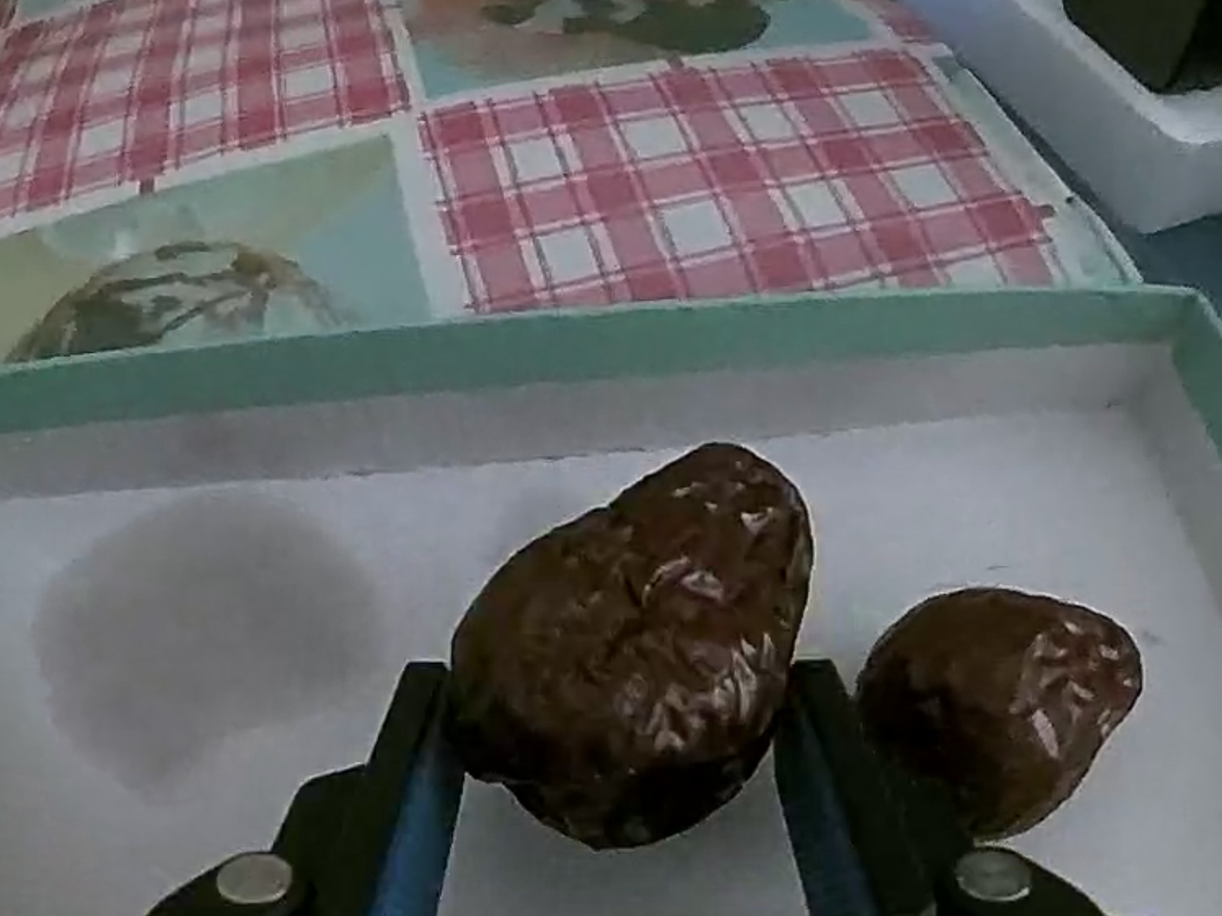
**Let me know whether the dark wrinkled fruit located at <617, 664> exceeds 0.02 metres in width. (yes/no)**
Yes.

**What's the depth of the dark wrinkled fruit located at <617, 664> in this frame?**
~0.104 metres.

